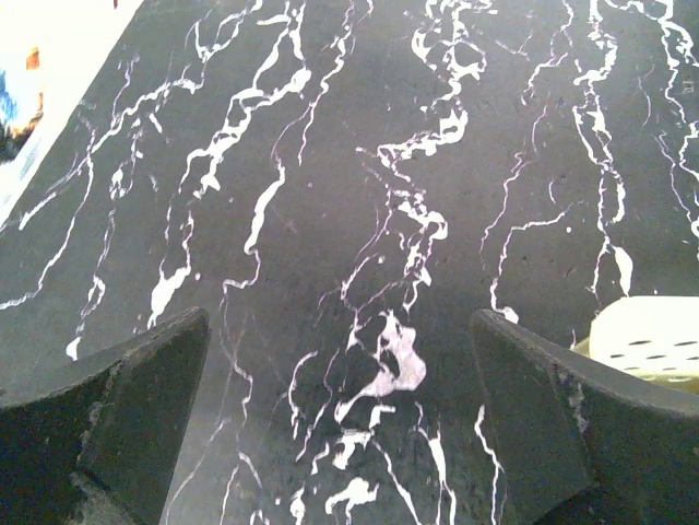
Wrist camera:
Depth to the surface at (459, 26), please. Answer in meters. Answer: Approximately 0.305 m.
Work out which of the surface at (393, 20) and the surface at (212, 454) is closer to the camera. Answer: The surface at (212, 454).
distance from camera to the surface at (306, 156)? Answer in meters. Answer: Approximately 0.260 m.
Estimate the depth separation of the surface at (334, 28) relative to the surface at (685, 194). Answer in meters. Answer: Approximately 0.064 m.
